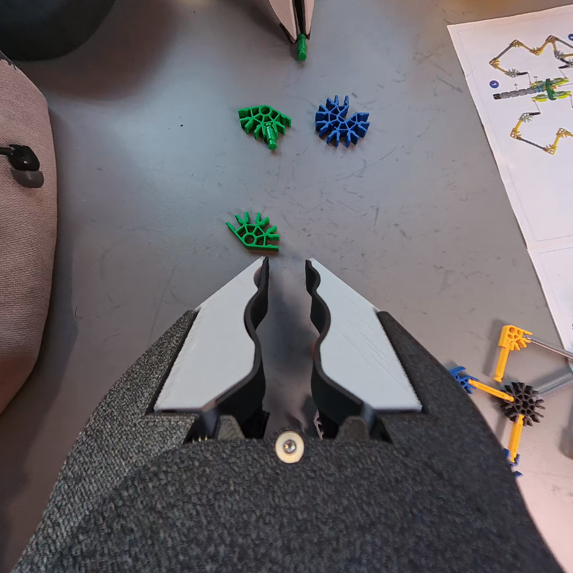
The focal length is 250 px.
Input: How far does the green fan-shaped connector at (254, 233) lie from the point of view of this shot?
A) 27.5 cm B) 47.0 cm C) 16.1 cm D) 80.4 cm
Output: C
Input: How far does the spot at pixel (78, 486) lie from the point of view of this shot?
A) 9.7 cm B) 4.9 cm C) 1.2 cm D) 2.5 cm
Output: B
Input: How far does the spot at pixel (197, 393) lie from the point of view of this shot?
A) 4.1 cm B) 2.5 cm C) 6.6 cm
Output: C
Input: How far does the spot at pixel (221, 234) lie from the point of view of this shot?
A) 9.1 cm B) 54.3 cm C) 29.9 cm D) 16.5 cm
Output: D
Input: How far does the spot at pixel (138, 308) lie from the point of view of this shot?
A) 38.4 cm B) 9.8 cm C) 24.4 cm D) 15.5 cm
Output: D
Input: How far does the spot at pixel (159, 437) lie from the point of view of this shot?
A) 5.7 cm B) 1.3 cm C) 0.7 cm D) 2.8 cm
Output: A
